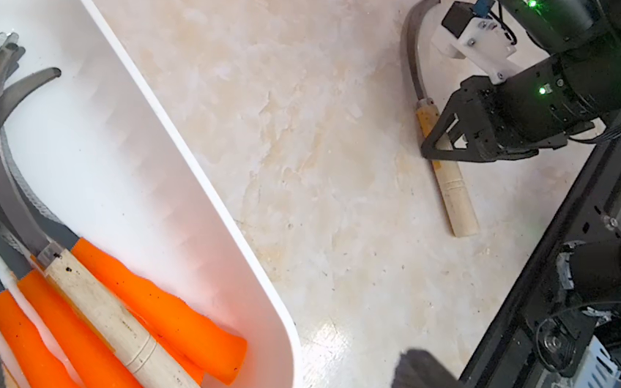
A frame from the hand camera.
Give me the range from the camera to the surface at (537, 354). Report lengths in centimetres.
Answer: 55cm
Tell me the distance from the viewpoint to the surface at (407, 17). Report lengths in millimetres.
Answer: 605mm
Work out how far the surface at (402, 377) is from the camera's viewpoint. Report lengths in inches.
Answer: 4in
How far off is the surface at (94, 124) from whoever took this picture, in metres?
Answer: 0.36m
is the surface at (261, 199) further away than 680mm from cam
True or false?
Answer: False
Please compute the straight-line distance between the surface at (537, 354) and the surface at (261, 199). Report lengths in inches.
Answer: 12in
